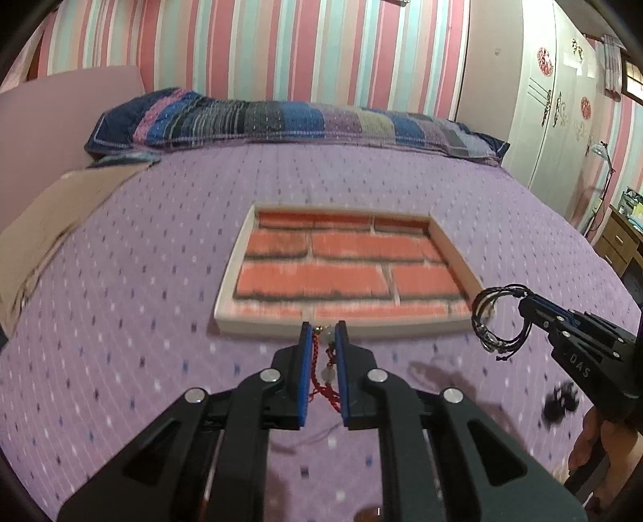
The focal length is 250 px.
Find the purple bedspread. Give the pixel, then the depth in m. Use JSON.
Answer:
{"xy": [120, 321], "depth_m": 0.230}

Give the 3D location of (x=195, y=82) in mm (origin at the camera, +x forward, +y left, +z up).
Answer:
(1114, 807, 1163)

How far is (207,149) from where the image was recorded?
0.80 metres

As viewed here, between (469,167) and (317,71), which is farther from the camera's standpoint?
(317,71)

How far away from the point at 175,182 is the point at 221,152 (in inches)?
11.13

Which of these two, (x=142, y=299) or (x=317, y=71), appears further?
(x=317, y=71)

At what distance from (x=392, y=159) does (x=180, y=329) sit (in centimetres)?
88.5

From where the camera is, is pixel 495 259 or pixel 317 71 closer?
pixel 495 259

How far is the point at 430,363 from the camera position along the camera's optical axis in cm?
23.8

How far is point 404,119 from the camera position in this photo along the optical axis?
3.379 ft

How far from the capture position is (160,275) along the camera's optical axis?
301mm

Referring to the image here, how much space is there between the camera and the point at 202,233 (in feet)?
1.29

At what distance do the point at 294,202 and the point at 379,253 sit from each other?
0.708ft

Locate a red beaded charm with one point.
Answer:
[327,376]

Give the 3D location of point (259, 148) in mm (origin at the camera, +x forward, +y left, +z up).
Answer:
(827, 231, 426)

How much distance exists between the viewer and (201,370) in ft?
0.68

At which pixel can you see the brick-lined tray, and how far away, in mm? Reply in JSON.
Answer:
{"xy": [348, 280], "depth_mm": 334}

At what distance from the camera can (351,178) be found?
61.8cm

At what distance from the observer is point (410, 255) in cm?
38.9

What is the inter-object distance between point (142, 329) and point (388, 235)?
15.99 inches
